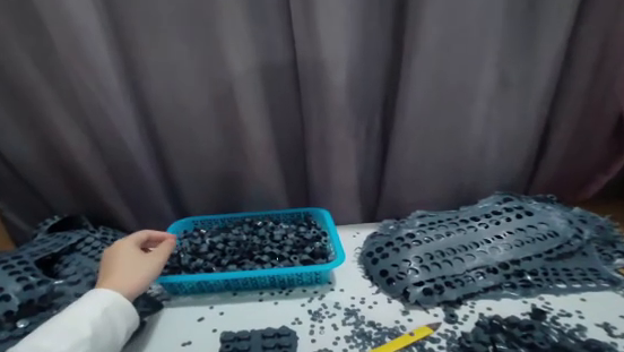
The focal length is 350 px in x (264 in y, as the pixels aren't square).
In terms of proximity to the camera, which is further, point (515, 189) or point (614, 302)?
point (515, 189)

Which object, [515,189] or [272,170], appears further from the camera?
[515,189]

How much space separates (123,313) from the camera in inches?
11.87

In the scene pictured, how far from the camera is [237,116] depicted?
538 millimetres

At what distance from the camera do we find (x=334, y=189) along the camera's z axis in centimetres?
62.6

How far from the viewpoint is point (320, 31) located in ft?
1.516

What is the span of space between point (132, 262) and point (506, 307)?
443 millimetres

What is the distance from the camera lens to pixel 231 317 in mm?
448

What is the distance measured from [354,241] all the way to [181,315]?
31.2cm

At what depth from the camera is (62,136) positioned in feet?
1.743

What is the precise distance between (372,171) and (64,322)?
0.493m

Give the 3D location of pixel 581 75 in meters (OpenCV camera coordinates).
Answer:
(0.403, -0.202, 0.572)

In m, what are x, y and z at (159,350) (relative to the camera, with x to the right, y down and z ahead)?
(-0.179, 0.271, 0.401)

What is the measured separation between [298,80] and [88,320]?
1.416 feet

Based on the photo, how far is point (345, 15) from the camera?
46.0 cm

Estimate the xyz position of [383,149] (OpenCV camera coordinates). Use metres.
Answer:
(0.117, -0.059, 0.597)

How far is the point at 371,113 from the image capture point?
55.9cm

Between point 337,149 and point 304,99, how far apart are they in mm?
122

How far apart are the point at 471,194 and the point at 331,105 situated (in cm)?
36.0

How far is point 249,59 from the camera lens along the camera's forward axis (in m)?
0.485
